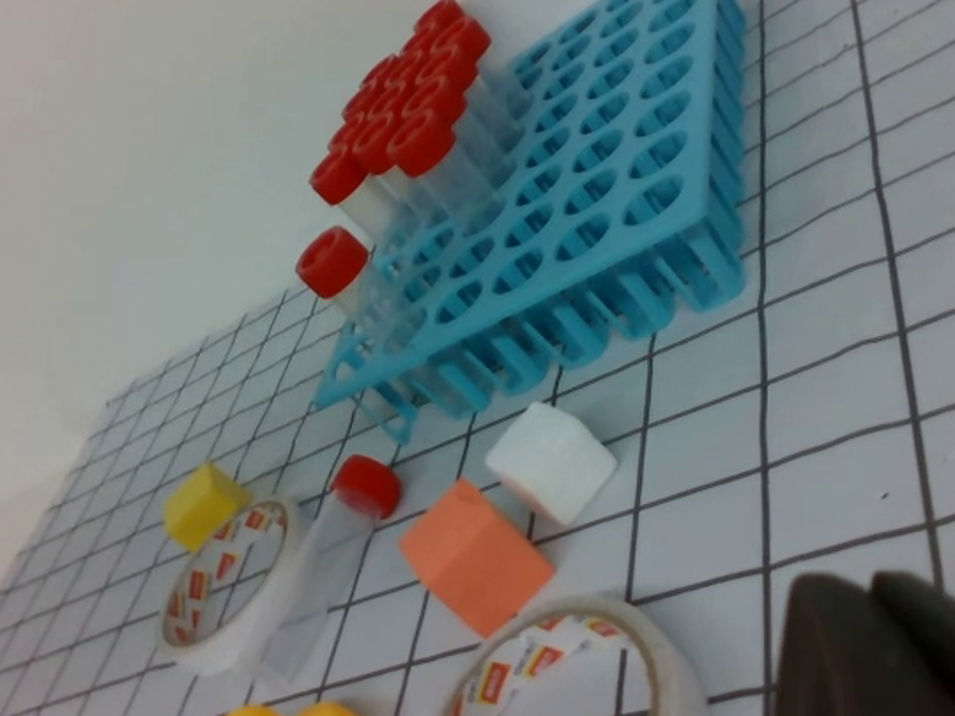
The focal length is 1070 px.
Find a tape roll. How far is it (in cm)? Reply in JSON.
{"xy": [250, 559], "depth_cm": 55.6}
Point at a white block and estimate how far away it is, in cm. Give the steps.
Position in the image: (549, 458)
Opposite edges: (510, 427), (593, 495)
Span in pixels = √((593 - 510)² + (495 - 427)²) = 107 px
Real span ≈ 4.1 cm
Distance = focal length × real span / span in pixels = 1070 × 4.1 / 107 = 41.0 cm
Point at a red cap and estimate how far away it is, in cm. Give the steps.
Position in the image: (333, 262)
Opposite edges: (308, 285), (354, 239)
Span in pixels = √((354 - 308)² + (285 - 239)²) = 65 px
Real span ≈ 2.8 cm
Distance = focal length × real span / span in pixels = 1070 × 2.8 / 65 = 46.1 cm
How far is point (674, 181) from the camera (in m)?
0.42
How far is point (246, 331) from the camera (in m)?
0.83
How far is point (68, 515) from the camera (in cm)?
81.4
